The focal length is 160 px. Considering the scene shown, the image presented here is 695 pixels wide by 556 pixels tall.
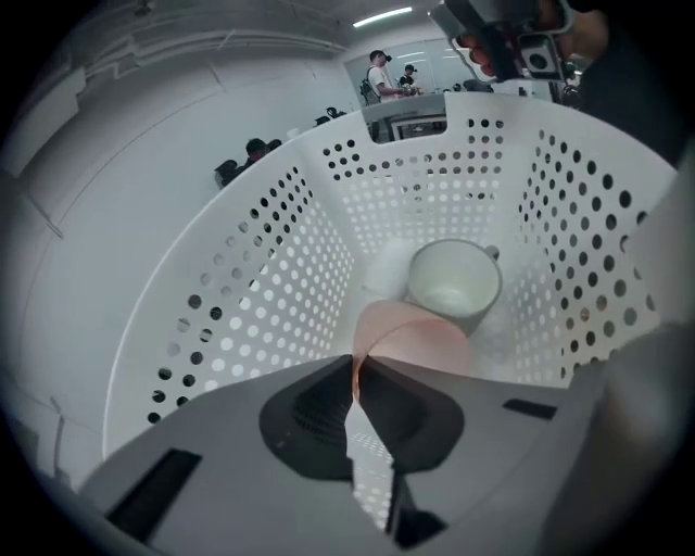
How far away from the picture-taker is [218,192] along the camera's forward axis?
1624mm

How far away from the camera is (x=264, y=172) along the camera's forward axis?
0.416 feet

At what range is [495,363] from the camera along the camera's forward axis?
0.167 m

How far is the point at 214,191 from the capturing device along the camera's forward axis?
1.574 metres

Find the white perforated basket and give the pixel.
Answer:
[273,273]

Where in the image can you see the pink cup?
[418,340]

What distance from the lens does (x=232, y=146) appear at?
157.5cm

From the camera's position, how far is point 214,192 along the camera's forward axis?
62.05 inches

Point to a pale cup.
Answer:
[451,286]

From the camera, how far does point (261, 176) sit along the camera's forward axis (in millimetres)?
124
